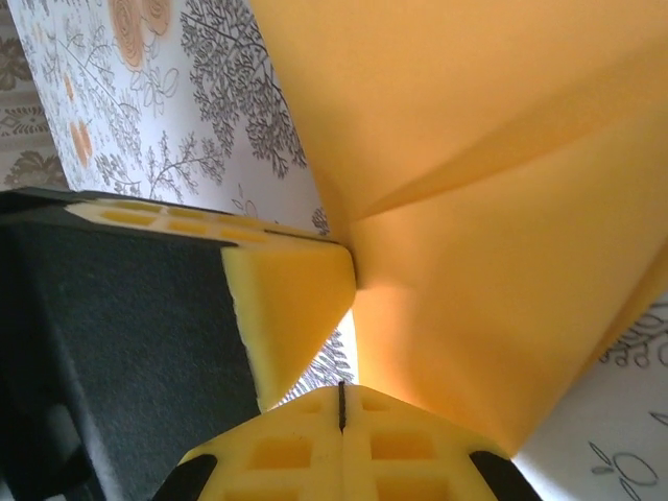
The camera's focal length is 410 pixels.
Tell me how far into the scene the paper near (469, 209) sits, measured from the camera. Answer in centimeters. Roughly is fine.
It's roughly 7 cm from the lens.
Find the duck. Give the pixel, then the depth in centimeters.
I can't see the duck here.
